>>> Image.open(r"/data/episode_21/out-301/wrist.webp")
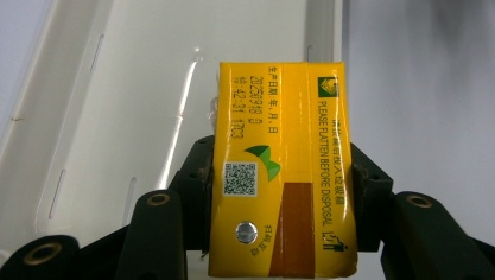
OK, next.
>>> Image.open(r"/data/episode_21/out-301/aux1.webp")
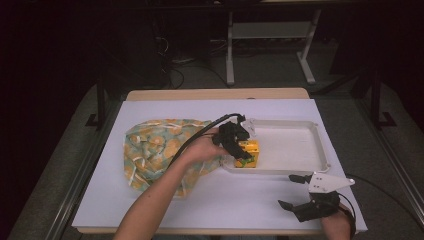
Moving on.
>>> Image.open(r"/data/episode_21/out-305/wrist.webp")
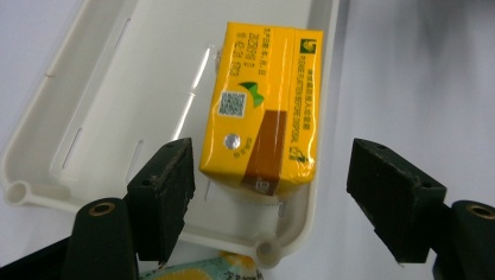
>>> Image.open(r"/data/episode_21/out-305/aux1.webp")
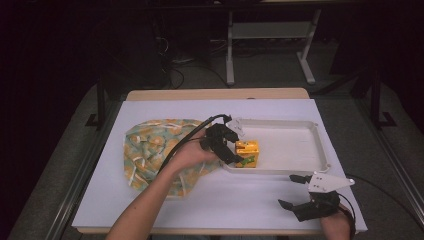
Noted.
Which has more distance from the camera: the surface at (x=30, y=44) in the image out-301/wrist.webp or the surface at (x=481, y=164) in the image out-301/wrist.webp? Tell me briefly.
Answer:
The surface at (x=30, y=44) in the image out-301/wrist.webp, by depth.
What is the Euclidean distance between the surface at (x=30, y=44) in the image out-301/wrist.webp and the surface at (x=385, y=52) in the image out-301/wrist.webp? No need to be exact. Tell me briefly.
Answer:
Approximately 30 centimeters.
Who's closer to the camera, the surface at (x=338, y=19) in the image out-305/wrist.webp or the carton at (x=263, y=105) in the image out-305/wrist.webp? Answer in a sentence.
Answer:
The carton at (x=263, y=105) in the image out-305/wrist.webp is nearer.
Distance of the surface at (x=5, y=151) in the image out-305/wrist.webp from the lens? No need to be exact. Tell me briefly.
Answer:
17 centimeters or so.
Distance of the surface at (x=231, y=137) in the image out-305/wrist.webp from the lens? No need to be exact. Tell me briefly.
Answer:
Depth: 9 centimeters.
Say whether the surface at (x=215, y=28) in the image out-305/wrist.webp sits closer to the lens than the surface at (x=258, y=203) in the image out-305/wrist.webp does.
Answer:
No
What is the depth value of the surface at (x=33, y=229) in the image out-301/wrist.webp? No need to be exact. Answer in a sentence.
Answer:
The depth is 18 centimeters.
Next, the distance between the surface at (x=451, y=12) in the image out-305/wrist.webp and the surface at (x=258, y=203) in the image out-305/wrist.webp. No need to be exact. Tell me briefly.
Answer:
Roughly 25 centimeters.
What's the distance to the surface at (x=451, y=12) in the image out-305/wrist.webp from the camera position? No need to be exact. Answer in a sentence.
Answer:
The surface at (x=451, y=12) in the image out-305/wrist.webp sits about 23 centimeters away.
